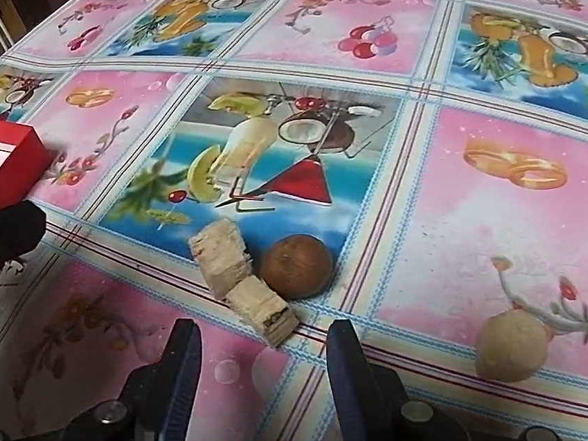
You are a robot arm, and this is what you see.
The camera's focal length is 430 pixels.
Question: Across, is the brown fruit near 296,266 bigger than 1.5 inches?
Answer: Nope

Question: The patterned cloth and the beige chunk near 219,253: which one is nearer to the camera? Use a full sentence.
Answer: Comparing how far the patterned cloth and the beige chunk near 219,253 are from the camera, the nearer is the beige chunk.

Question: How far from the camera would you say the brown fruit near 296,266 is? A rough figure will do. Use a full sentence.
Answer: Along the camera's viewing axis, the brown fruit near 296,266 is 6 inches out.

